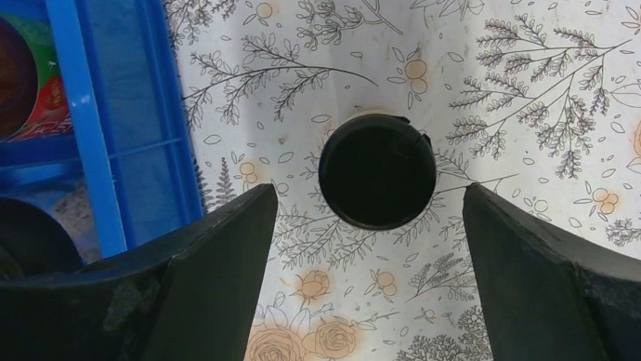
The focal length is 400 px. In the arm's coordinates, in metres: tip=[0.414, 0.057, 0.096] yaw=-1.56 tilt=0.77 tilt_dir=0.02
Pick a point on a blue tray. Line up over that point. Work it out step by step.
Blue tray: pixel (126, 146)
Where the gripper would land: (367, 191)
Error right in the picture ≈ -0.109 m
Error up in the picture ≈ 0.014 m
Picture right, in the arm's axes = (cos(yaw), sin(yaw)) = (cos(-1.56), sin(-1.56)) = (0.011, -1.000)
Picture up, in the arm's axes = (-sin(yaw), cos(yaw)) = (1.000, 0.011)
Move = error right × picture right + error up × picture up = -0.109 × (0.011, -1.000) + 0.014 × (1.000, 0.011) = (0.013, 0.109) m
Target = tip + move = (0.414, 0.057) + (0.013, 0.109) = (0.427, 0.166) m
Length of the move = √(0.013² + 0.109²) = 0.110 m
Already lined up (within 0.02 m)? 0.110 ≥ 0.02, so no
